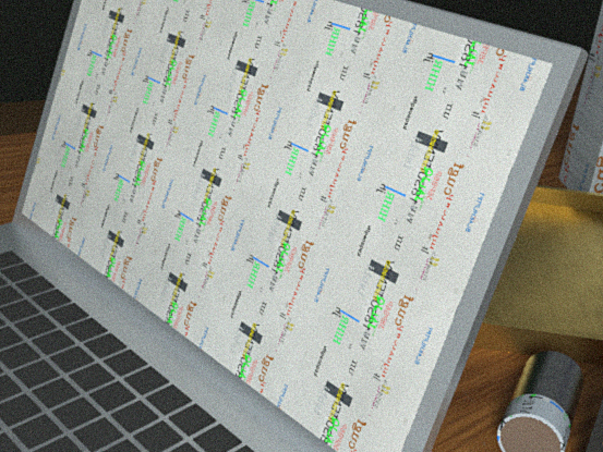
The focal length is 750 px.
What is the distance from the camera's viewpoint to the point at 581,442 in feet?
1.28

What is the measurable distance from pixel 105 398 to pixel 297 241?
120 mm

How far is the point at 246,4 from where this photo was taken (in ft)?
1.30

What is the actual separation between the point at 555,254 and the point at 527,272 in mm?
46

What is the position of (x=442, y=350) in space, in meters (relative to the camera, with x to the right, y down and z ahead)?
(0.059, 0.052, 0.312)

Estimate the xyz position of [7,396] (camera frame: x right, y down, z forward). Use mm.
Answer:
(-139, 81, 374)

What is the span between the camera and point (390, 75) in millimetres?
335

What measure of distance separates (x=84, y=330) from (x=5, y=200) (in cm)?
20.5

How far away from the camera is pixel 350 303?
343 millimetres

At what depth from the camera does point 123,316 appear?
0.44 m

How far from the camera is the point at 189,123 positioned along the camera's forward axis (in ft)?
1.38

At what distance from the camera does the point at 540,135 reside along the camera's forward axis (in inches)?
11.33

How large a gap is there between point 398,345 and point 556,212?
37.6 cm

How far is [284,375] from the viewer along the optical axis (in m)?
0.37

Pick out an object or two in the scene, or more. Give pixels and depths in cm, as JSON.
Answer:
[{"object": "battery", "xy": [541, 411], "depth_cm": 36.0}]
